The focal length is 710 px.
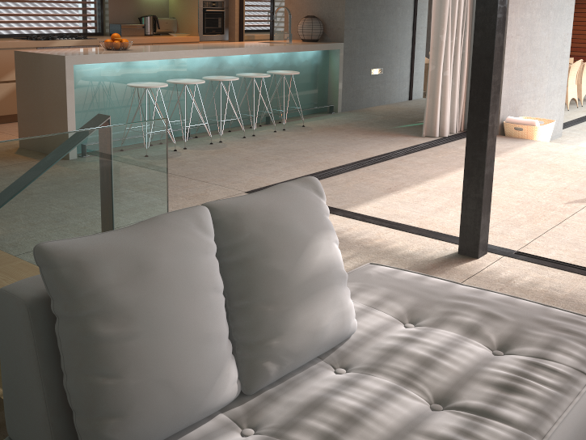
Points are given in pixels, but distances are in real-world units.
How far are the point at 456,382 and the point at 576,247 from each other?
2709 millimetres

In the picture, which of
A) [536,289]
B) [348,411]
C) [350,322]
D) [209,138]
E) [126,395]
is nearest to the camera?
[126,395]

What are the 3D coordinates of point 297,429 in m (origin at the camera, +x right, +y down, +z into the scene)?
(0.01, 0.49, 1.73)

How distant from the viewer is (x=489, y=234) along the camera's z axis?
4.53m

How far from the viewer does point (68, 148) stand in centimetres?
214

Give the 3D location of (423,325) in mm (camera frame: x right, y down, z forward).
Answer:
(414, 332, 2321)

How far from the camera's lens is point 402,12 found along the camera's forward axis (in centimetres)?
996

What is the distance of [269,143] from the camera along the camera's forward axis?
23.3 ft

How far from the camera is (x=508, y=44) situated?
25.4ft

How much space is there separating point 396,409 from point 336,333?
32cm

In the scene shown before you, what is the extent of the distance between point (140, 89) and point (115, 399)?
567 centimetres

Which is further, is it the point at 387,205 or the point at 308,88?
the point at 308,88

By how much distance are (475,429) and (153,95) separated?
538 cm

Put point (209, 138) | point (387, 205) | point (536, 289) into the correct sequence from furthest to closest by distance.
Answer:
point (209, 138) > point (387, 205) > point (536, 289)

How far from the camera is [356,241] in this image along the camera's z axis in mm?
4279

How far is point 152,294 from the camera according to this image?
1.57 metres

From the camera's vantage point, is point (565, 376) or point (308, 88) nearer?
point (565, 376)

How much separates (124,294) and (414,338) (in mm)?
984

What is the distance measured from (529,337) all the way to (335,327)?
24.1 inches

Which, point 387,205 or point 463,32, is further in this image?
point 463,32

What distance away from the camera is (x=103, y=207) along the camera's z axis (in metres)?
2.29

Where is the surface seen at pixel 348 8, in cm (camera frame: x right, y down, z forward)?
(72, -270, 893)

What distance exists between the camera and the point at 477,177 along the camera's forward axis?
3.93 meters
